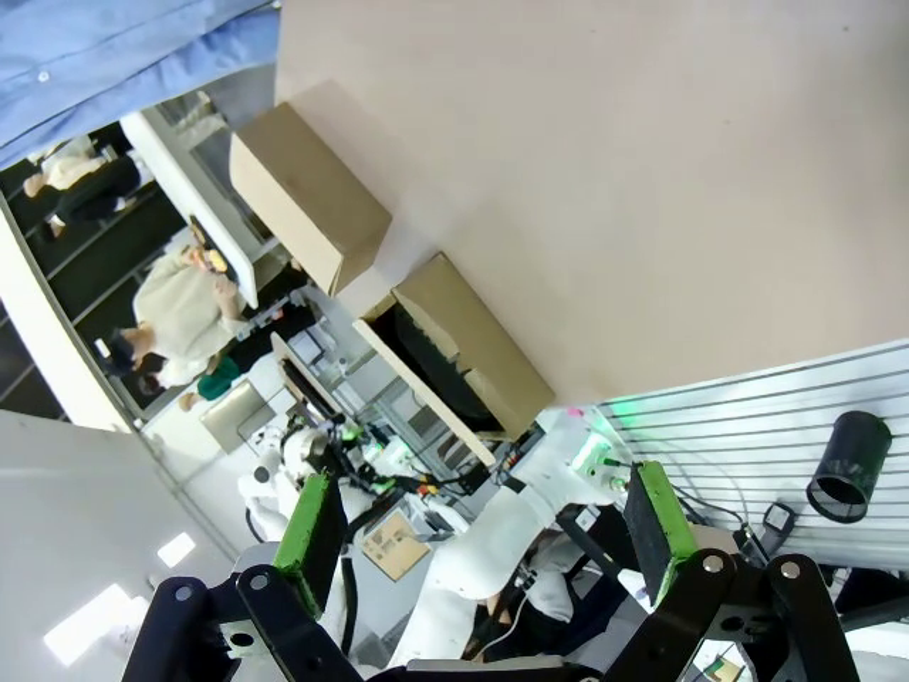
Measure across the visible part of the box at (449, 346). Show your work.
True span ≈ 25.3 cm
Opposite edges: (396, 287), (525, 431)
Apparent span = √((525 − 396)² + (431 − 287)²) = 193 px
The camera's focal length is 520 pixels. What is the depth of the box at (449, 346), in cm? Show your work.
Distance from the camera = focal length × true span / apparent span = 520 × 25.3 / 193 = 68.2 cm
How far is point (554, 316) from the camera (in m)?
0.550
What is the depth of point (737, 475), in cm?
71.0
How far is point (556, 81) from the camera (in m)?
0.335
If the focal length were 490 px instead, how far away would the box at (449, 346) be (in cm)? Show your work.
Distance from the camera = focal length × true span / apparent span = 490 × 25.3 / 193 = 64.2 cm
